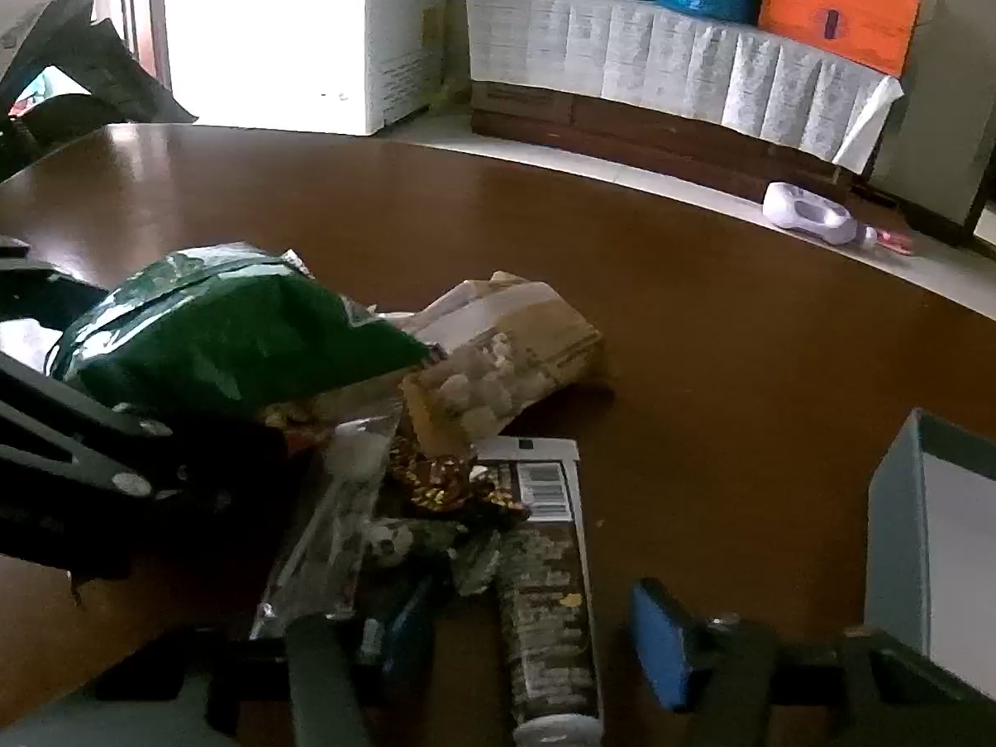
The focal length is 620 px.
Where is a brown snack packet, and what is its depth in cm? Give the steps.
Pixel: (511, 341)
Edge pixels: (447, 292), (523, 410)
Span in the image = √((523 - 447)² + (410 - 292)²) = 140 px
True span ≈ 4.6 cm
Depth = focal length · true span / span in the image = 620 · 4.6 / 140 = 20.4 cm
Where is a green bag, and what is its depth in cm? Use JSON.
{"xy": [216, 330], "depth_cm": 14.3}
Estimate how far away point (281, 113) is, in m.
1.666
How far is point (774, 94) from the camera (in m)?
1.322
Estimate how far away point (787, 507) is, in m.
0.198
